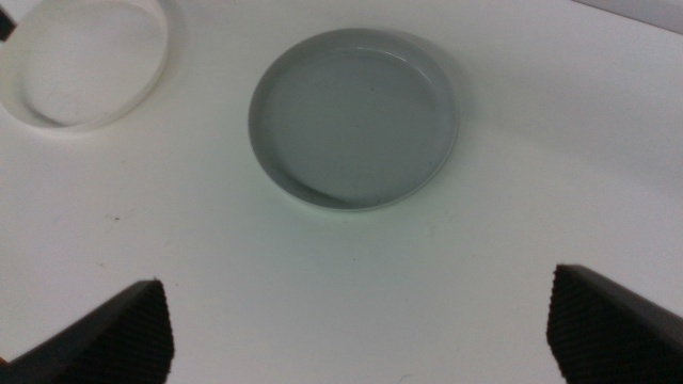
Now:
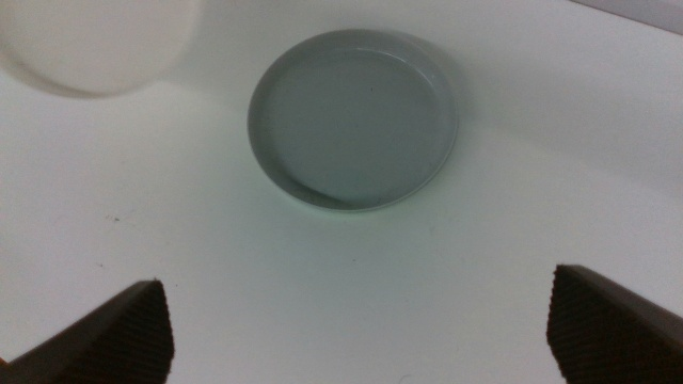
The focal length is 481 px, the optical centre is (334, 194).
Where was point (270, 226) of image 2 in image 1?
[270, 226]
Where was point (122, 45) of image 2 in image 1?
[122, 45]
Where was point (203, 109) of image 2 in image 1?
[203, 109]
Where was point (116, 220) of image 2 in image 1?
[117, 219]
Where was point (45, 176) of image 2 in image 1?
[46, 176]
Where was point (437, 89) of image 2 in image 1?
[437, 88]
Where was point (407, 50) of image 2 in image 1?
[407, 50]
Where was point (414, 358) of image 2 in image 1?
[414, 358]
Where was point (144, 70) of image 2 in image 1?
[145, 70]
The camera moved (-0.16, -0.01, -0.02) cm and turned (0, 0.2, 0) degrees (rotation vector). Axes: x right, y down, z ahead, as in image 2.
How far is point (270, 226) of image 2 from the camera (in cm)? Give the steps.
Match in image 1: (270, 226)
Lens distortion: small
With the camera's turn undone = (270, 226) rotated by (0, -0.2, 0) degrees = (268, 226)
Shift in x = 268 − 270 = -2 px, too small to triangulate
Depth ≈ 41.7 cm
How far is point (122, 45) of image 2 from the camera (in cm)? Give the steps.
Match in image 1: (122, 45)
Lens distortion: small
With the camera's turn undone = (122, 45) rotated by (0, -0.2, 0) degrees = (120, 45)
Shift in x = 120 − 122 = -2 px, too small to triangulate
Depth ≈ 50.3 cm
